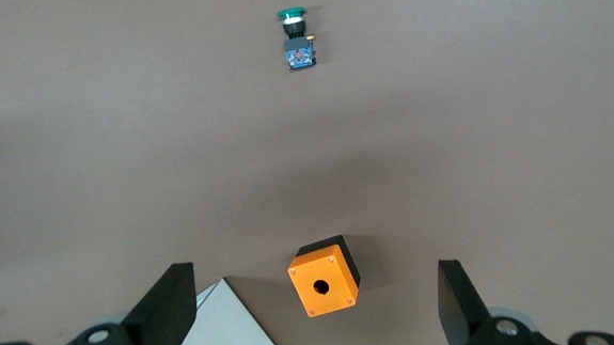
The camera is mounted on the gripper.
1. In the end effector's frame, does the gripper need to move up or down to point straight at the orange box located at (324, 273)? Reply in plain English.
In the end effector's frame, the vertical direction toward the orange box located at (324, 273) is down.
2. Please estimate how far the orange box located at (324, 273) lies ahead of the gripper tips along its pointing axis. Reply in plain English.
Along where the gripper points, the separation between its tips and the orange box located at (324, 273) is 375mm.
